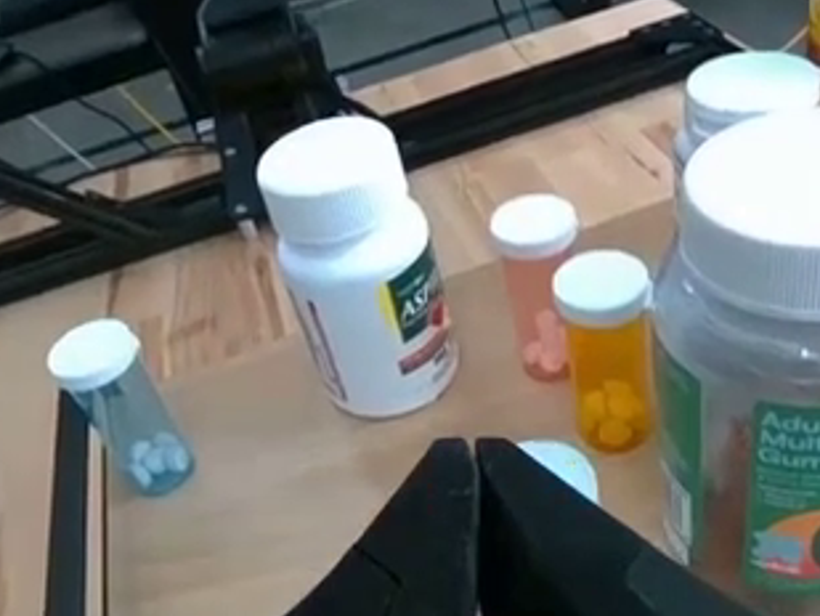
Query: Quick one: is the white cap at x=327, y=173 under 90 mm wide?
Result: Yes.
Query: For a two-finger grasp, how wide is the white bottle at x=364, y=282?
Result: ~46 mm.
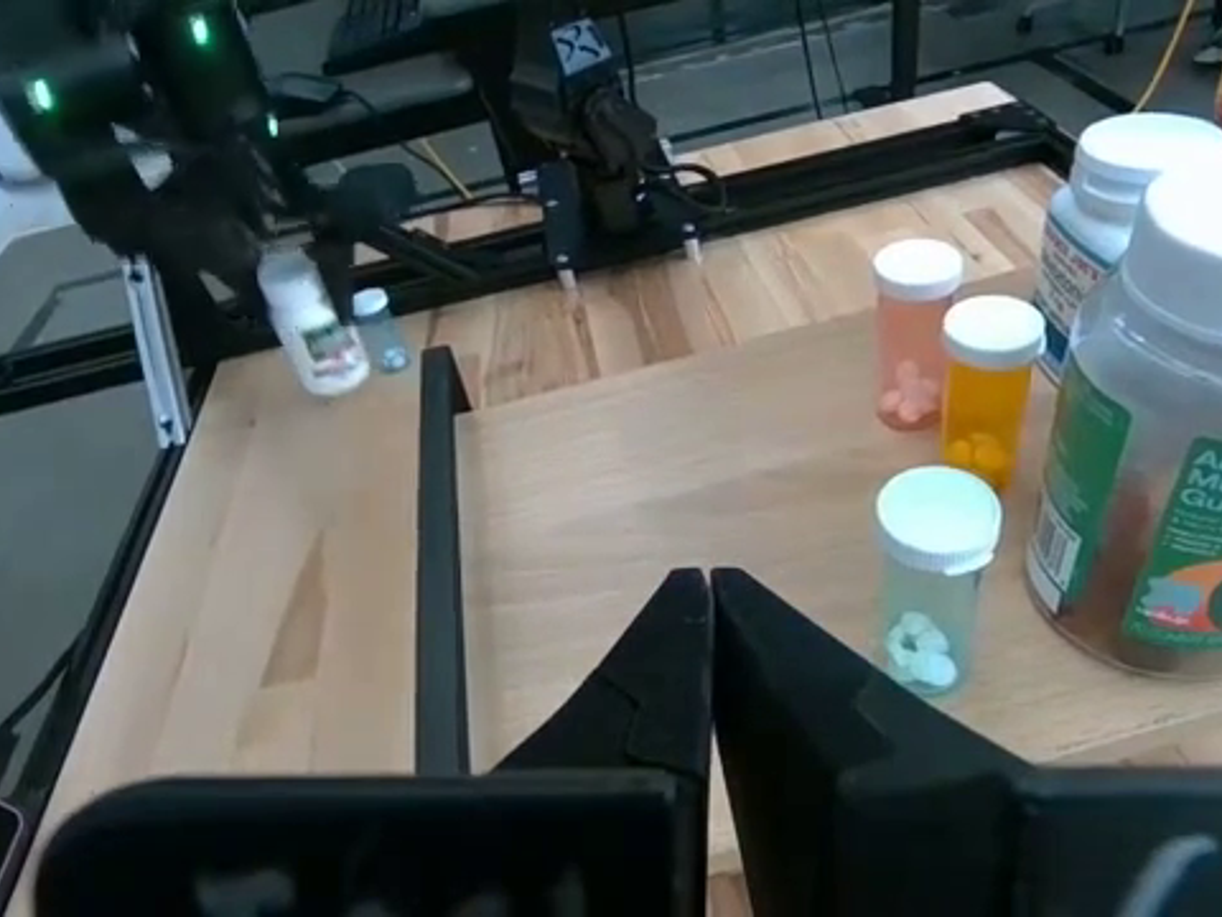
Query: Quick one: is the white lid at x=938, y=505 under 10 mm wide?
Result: No.
